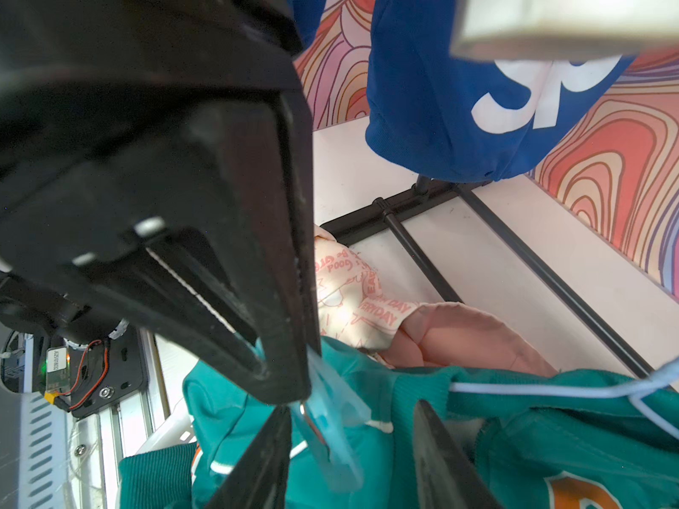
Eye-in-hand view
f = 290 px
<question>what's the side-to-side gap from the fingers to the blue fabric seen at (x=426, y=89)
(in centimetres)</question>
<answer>6.5 centimetres right</answer>
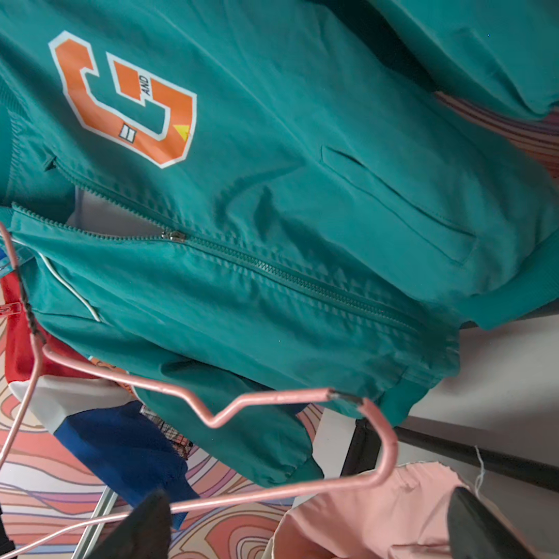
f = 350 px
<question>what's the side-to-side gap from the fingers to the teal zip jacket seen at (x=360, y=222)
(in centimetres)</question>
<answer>3.6 centimetres right</answer>
